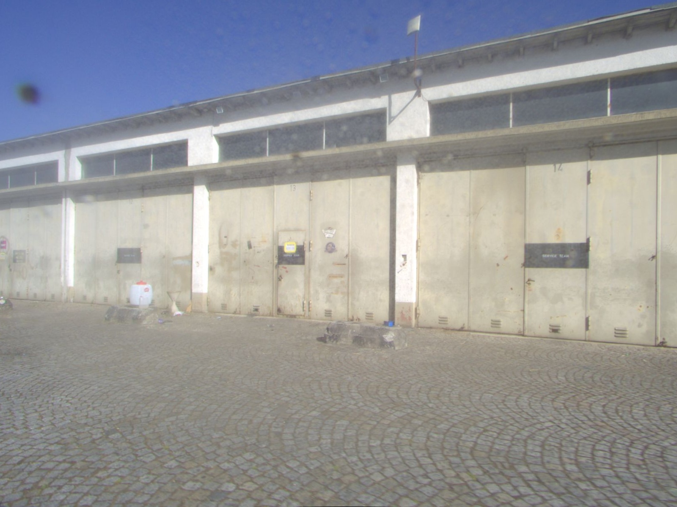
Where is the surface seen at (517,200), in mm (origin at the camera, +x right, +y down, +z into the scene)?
(3589, -1030, 8287)

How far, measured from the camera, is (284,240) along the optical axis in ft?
35.0

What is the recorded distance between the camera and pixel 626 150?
754 centimetres

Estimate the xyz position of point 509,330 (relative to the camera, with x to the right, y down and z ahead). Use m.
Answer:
(3.42, 1.48, 8.25)

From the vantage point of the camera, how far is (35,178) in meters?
15.7

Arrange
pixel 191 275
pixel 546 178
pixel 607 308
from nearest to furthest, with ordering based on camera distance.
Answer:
pixel 607 308, pixel 546 178, pixel 191 275

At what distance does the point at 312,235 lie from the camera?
1033cm

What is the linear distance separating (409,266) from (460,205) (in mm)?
1650

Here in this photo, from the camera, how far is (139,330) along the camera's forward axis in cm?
881

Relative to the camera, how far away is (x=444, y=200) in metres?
8.93

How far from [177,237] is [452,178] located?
8046mm

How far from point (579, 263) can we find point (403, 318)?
3.57m

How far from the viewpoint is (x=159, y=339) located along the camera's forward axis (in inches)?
306

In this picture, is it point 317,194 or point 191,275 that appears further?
point 191,275

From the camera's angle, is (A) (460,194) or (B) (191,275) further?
(B) (191,275)

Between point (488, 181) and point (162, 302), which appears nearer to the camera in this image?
point (488, 181)

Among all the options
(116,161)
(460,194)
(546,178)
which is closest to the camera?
(546,178)

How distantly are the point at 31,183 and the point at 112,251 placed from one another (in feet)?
17.6

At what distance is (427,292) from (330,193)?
10.8 ft

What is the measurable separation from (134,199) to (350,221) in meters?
7.54

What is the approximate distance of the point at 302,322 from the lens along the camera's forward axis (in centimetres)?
1019

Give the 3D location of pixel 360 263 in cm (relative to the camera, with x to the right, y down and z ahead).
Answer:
(52, 22, 972)

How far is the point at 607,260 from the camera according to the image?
7.60 metres
